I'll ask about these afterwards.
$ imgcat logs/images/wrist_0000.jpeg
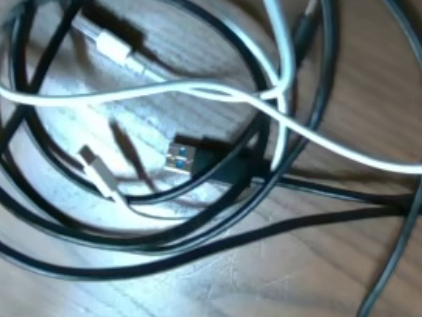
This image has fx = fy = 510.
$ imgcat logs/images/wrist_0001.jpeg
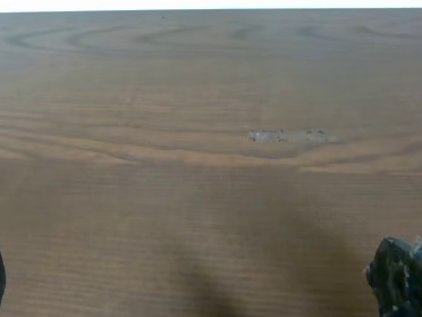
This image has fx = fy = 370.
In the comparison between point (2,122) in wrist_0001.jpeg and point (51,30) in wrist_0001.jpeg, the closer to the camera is point (2,122) in wrist_0001.jpeg.
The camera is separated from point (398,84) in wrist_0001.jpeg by 41.8 cm.
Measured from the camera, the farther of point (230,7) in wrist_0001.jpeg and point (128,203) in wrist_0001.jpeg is point (230,7) in wrist_0001.jpeg.
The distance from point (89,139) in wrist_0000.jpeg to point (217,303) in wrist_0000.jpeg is 10.7 cm.
